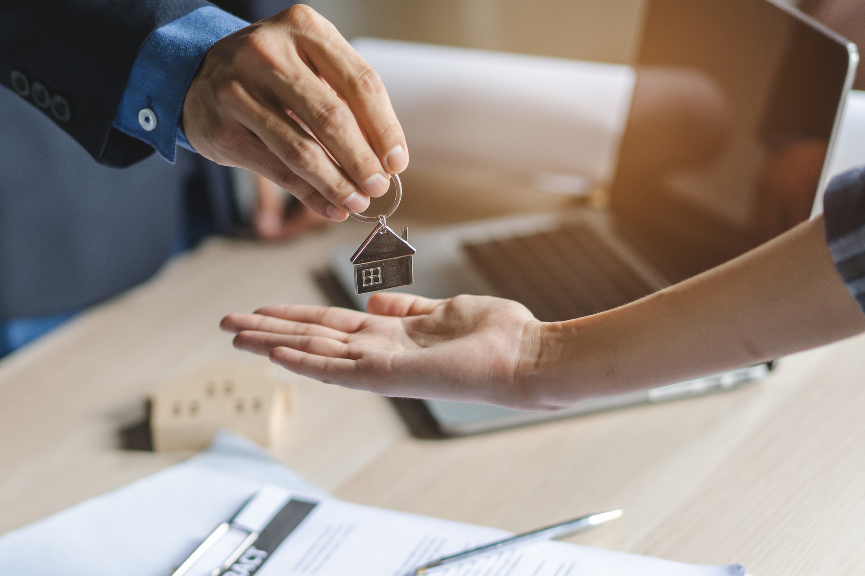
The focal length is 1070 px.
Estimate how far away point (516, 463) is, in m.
0.652
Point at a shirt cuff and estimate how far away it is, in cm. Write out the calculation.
Pixel: (169, 77)
Opposite edges: (136, 138), (207, 6)
Apparent size = sqrt((207 - 136)^2 + (138 - 6)^2) = 150 px
Real size ≈ 8.4 cm
Distance = focal length * real size / apparent size = 1070 * 8.4 / 150 = 59.9 cm
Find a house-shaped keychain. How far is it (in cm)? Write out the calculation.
Pixel: (383, 261)
Opposite edges: (359, 293), (407, 228)
Apparent size = sqrt((407 - 359)^2 + (293 - 228)^2) = 81 px
Real size ≈ 4.2 cm
Distance = focal length * real size / apparent size = 1070 * 4.2 / 81 = 55.5 cm
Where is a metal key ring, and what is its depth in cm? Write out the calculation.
Pixel: (390, 210)
Opposite edges: (361, 221), (401, 188)
Apparent size = sqrt((401 - 361)^2 + (221 - 188)^2) = 52 px
Real size ≈ 2.7 cm
Distance = focal length * real size / apparent size = 1070 * 2.7 / 52 = 55.6 cm
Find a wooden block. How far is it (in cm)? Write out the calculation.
Pixel: (219, 405)
Opposite edges: (151, 418), (289, 393)
Apparent size = sqrt((289 - 151)^2 + (418 - 393)^2) = 140 px
Real size ≈ 8.8 cm
Distance = focal length * real size / apparent size = 1070 * 8.8 / 140 = 67.3 cm
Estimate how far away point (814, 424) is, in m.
0.680
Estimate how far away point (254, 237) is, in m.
0.902
